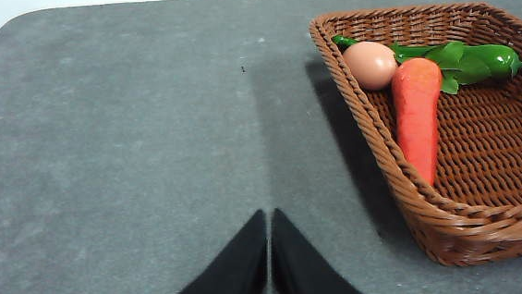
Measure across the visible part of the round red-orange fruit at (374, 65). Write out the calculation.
Actual size ≈ 5.0 cm
Edge pixels: (360, 41), (386, 86)
Size in the image = √((386 - 360)² + (86 - 41)²) = 52 px
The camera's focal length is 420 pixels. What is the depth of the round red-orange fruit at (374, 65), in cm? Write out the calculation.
Distance = focal length × actual size / size in the image = 420 × 5.0 / 52 = 40.4 cm
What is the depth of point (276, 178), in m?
0.315
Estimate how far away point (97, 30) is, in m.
0.592
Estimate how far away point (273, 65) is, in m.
0.477
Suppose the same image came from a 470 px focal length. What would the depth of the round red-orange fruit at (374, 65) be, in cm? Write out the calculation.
Distance = focal length × actual size / size in the image = 470 × 5.0 / 52 = 45.2 cm
